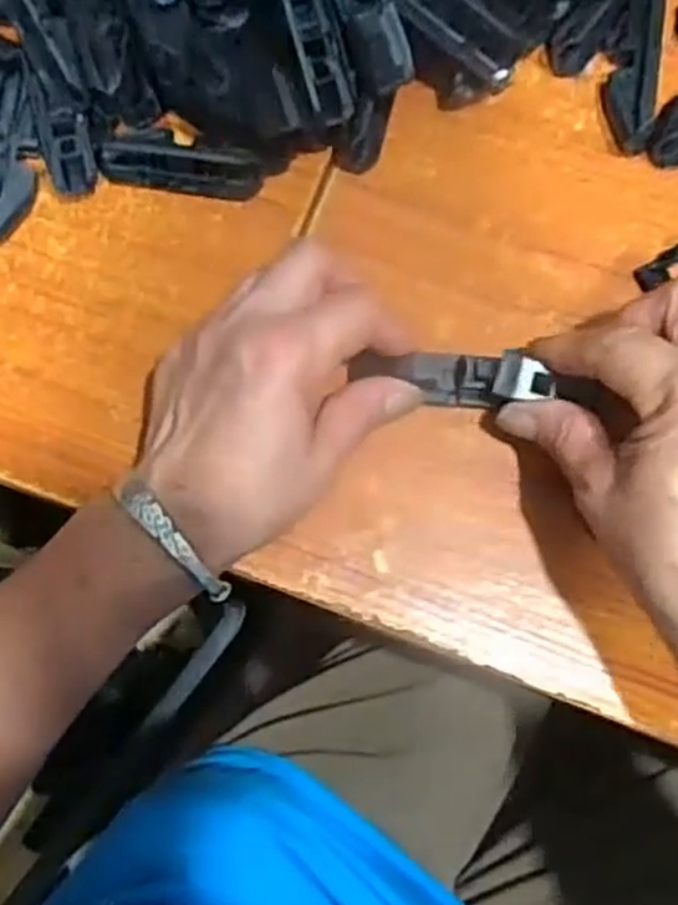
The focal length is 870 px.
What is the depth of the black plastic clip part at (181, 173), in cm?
38.4
